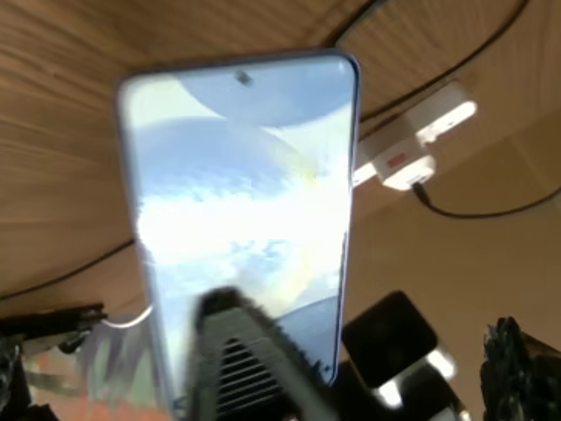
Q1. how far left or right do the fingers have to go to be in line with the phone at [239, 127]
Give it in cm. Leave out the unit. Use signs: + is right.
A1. -0.3

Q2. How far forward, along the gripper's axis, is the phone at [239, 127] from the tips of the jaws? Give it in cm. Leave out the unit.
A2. 6.7

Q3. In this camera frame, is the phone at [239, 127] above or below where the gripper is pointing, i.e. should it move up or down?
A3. up

